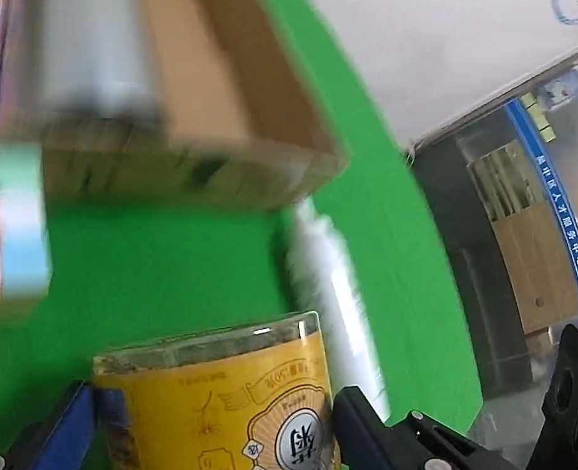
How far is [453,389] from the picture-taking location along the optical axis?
0.449 m

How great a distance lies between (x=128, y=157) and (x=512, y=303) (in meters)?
2.439

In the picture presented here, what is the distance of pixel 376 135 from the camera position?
60.7cm

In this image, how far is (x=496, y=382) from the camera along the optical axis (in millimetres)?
2089

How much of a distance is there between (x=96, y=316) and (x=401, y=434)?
0.156m

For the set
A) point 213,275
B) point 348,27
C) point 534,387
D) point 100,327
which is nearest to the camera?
point 100,327

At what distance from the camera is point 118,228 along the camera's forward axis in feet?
0.672

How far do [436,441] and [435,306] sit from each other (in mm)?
435

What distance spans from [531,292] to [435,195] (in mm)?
884

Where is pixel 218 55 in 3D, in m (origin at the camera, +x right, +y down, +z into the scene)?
(-0.062, -0.180, 0.347)

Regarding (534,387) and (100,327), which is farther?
(534,387)

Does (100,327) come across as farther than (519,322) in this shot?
No

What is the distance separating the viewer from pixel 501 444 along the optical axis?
202.6 centimetres

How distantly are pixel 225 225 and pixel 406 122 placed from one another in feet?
6.884

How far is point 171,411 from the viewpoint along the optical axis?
0.084 metres

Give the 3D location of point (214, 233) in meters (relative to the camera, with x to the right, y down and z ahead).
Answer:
(-0.051, -0.001, 0.261)

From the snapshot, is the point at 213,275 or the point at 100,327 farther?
the point at 213,275

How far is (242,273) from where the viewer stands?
0.876 feet

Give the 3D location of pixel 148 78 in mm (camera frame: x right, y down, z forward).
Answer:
(-61, -74, 157)

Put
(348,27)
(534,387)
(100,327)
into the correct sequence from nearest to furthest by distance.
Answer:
(100,327)
(348,27)
(534,387)

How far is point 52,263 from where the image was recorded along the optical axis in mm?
166

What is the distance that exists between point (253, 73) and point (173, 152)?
0.686 ft

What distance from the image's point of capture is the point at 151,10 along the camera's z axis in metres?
0.303
